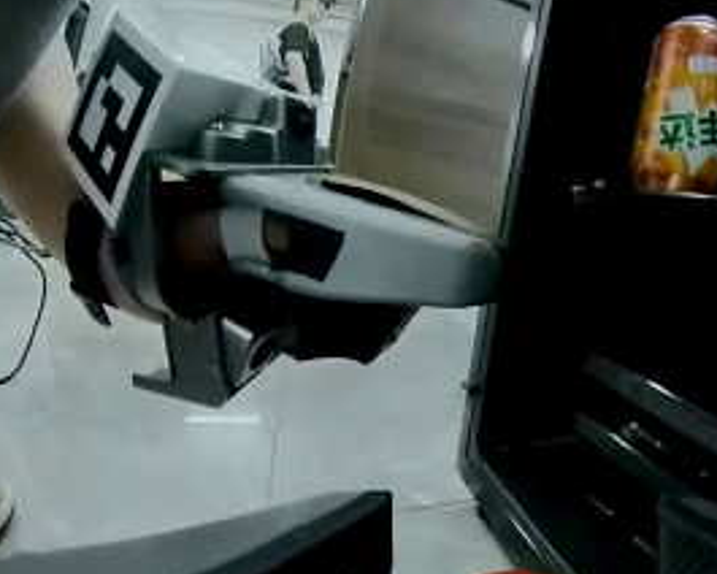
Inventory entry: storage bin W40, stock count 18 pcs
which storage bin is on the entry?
Bin W40
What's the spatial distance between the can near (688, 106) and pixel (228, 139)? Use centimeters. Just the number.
23.0
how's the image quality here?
Soft and low-res, with very dark cabinet interior
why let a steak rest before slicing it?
Resting helps the meat hold on to its juices when it's cut.
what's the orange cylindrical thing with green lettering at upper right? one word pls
Can
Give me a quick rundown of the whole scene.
A hand-held gripper device with a black and white square marker is strapped to someone's arm, next to an open black cabinet. An orange can with green lettering sits on a shelf inside the cabinet. Behind it are a pale, shiny floor and a person in a dark top.
